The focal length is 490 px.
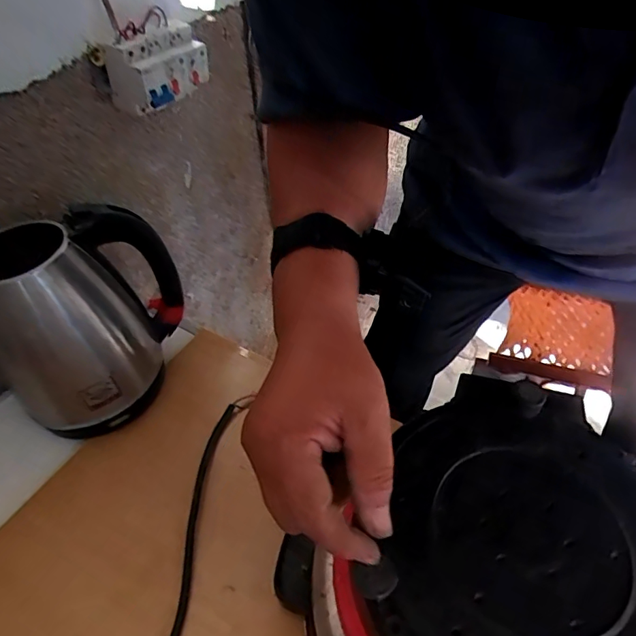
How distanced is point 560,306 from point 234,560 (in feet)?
2.69

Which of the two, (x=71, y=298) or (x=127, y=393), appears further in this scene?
(x=127, y=393)

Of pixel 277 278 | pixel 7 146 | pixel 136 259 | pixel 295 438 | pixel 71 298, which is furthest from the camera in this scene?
pixel 136 259

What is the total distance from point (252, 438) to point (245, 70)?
0.67 metres

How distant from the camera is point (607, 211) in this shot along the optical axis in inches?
10.68

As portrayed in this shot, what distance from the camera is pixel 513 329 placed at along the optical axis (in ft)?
3.16

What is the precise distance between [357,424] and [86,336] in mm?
335

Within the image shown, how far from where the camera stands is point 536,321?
0.98 m

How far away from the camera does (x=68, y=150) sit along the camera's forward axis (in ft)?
1.90

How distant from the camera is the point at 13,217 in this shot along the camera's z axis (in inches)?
21.39

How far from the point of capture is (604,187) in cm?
24.5

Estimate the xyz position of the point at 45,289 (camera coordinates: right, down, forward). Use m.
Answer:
(-0.245, -0.025, 0.438)

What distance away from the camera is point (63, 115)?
1.816 ft

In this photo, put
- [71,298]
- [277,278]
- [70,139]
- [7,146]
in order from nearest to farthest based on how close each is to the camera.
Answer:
[277,278]
[71,298]
[7,146]
[70,139]

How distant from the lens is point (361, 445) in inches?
10.06

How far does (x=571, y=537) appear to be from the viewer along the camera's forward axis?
30.4 cm

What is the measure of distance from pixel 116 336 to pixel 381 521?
358 mm

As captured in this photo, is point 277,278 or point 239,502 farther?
point 239,502

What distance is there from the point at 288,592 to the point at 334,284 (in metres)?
0.28

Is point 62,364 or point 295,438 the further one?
point 62,364

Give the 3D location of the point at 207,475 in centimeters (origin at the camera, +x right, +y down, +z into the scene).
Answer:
(-11.4, 16.3, 50.4)

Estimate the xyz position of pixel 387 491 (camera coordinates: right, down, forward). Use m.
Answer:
(0.037, 0.091, 0.255)

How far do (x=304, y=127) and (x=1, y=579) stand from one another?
0.47 m
